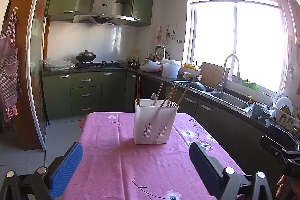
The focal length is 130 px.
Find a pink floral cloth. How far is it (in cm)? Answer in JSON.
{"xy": [137, 172], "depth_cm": 34.8}
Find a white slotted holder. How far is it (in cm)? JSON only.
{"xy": [154, 122], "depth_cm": 43.1}
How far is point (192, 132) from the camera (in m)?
0.568
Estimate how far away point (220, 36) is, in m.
1.205
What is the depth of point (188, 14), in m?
1.410
